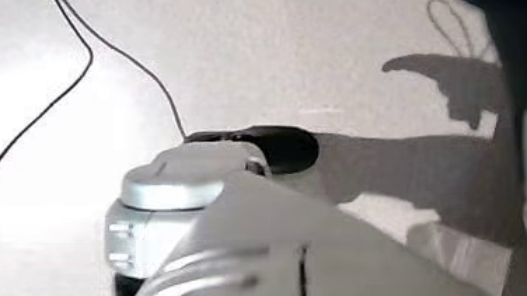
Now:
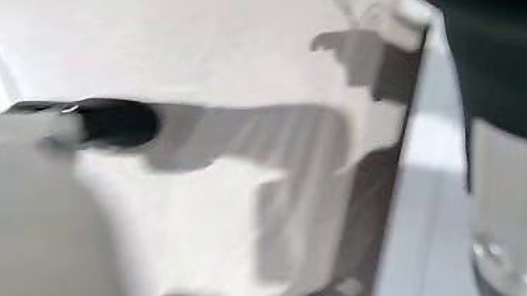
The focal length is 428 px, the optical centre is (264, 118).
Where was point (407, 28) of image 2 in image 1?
out of view
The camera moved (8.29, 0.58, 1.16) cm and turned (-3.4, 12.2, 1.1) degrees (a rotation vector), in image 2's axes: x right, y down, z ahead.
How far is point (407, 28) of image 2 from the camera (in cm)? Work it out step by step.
Match in image 1: out of view, so can't triangulate
Depth by eye: about 62.8 cm
